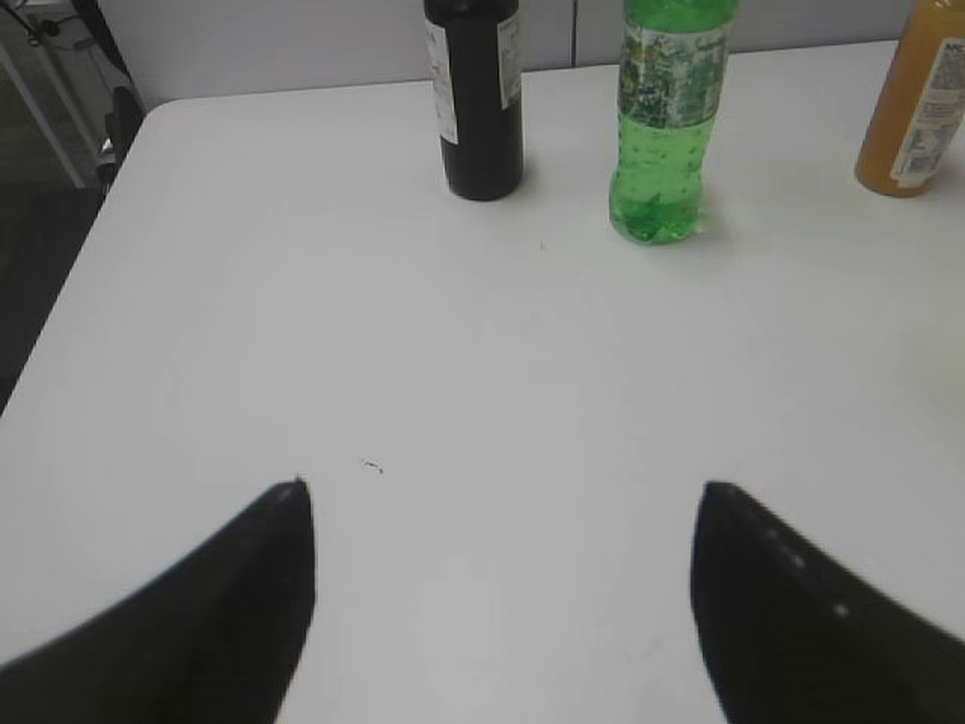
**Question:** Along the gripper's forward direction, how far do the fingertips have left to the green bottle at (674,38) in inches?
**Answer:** Roughly 12.2 in ahead of the tips.

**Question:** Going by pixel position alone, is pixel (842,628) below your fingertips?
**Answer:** Yes.

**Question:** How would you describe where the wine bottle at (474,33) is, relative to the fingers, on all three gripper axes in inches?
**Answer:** Move the gripper 0.5 in to the left, 3.5 in up and 14.5 in forward.

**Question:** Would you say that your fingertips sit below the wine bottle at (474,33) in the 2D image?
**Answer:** Yes.

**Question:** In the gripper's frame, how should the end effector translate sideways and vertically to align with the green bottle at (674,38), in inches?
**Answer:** To center the green bottle at (674,38) on the tool axis, the gripper moves 3.6 in to the right and 3.3 in up.

